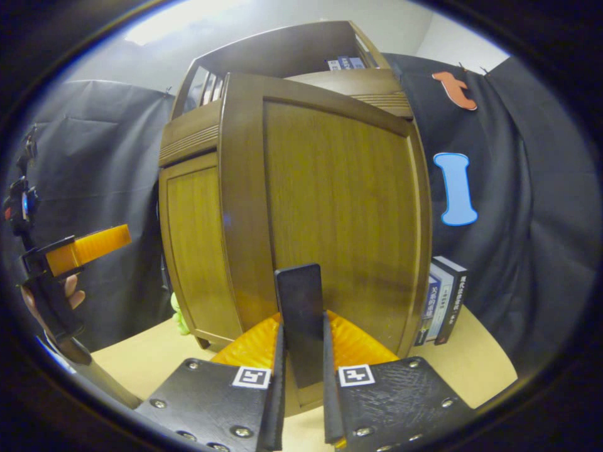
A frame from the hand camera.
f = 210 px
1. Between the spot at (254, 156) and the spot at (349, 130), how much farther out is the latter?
1.9 in
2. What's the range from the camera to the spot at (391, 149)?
9.3 in
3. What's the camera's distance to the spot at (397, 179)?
9.7 in
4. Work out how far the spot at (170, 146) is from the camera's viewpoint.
14.9 in
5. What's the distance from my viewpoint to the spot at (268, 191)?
5.8 in
